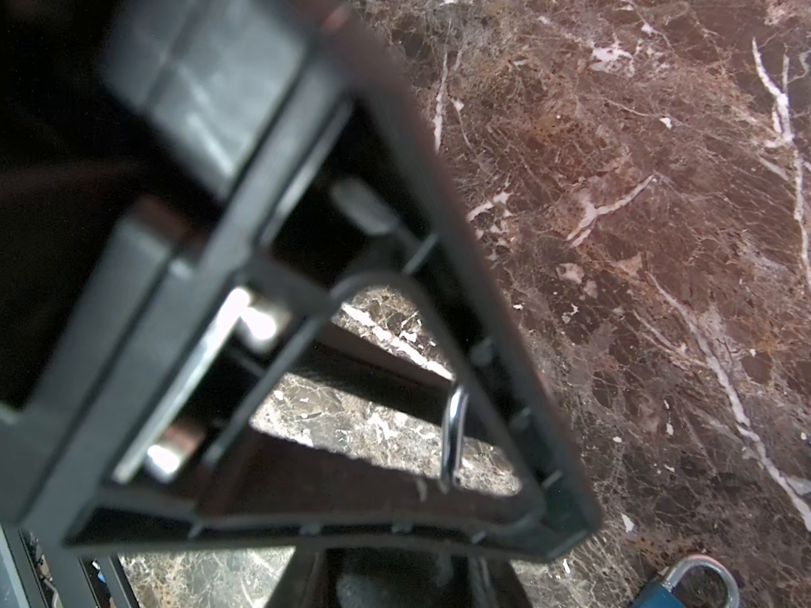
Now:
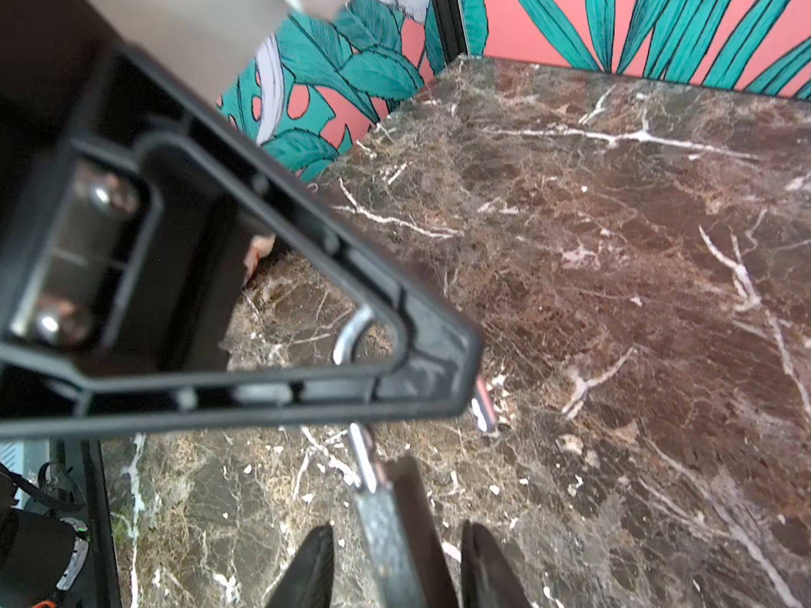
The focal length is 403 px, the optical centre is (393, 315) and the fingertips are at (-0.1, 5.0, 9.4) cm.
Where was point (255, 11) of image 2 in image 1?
out of view
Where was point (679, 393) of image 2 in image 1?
[688, 229]
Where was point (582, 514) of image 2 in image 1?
[573, 341]
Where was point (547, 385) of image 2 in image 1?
[554, 208]
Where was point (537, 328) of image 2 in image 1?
[552, 141]
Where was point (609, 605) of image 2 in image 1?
[586, 418]
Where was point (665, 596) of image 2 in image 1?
[637, 412]
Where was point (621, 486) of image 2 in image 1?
[615, 316]
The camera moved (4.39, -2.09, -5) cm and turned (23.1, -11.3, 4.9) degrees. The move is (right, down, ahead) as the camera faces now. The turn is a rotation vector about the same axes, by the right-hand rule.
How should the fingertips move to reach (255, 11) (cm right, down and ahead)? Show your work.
In image 1: out of view, so can't triangulate
Depth ~ 10.1 cm
Right of the camera ~ -3.5 cm
Down from the camera ~ -7.2 cm
Offset = (right, down, depth) - fingertips = (-3.5, -7.2, 10.1) - (-0.1, 5.0, 9.4) = (-3.4, -12.2, 0.7) cm
Between the fingers? no
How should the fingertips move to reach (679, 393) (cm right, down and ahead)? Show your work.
In image 1: (688, 229)
Lens distortion: small
Corrected for the turn = (688, 229) rotated by (-23.1, 11.3, -4.9) degrees = (822, 360)
Shift in x = 822 - 679 = 143 px
Pixels from centre = 822 - 393 = 429 px
Depth = (focal length * move right - pixels from centre * move ahead) / shift = (403 * 4.39 - 429 * (-5)) / 143 = (1769.17 - (-2145)) / 143 = 3914.17 / 143 = 27.4 cm
Right of the camera ~ 19.5 cm
Down from the camera ~ 4.9 cm
Offset = (right, down, depth) - fingertips = (19.5, 4.9, 27.4) - (-0.1, 5.0, 9.4) = (19.6, -0.1, 18.0) cm
Between the fingers? no
